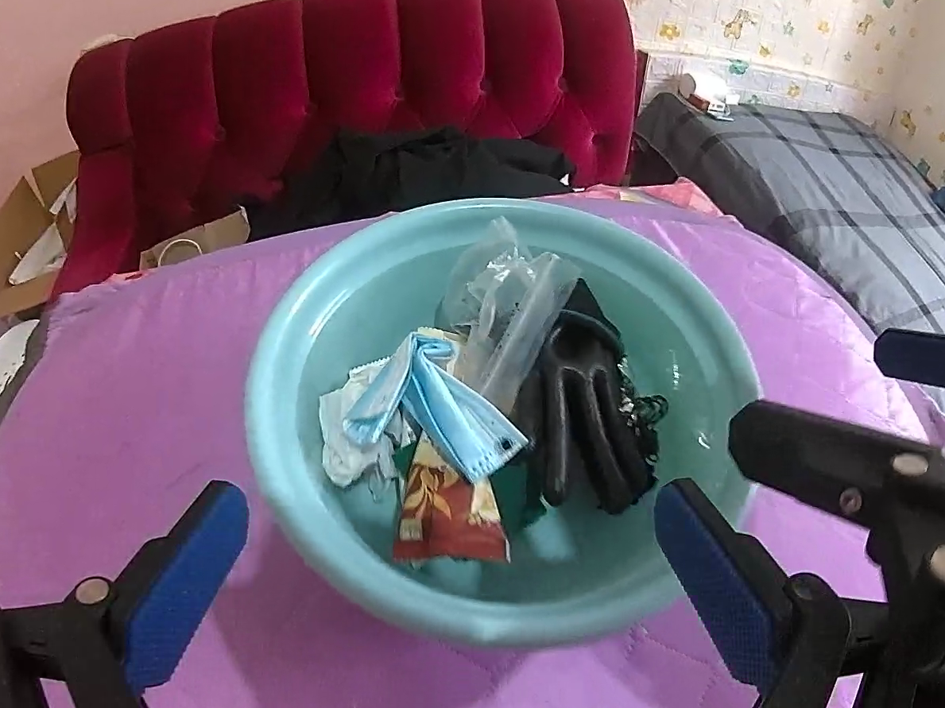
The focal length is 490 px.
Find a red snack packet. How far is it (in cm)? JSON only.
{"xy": [448, 521], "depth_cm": 22.5}
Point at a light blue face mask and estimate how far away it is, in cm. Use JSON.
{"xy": [448, 406], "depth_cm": 23.5}
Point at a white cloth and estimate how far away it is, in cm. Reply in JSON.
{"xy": [345, 442], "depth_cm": 25.4}
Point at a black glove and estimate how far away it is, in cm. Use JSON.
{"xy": [575, 422], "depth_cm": 25.6}
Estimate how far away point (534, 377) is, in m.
0.271
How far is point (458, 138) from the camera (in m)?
0.803
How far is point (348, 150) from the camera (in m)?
0.742
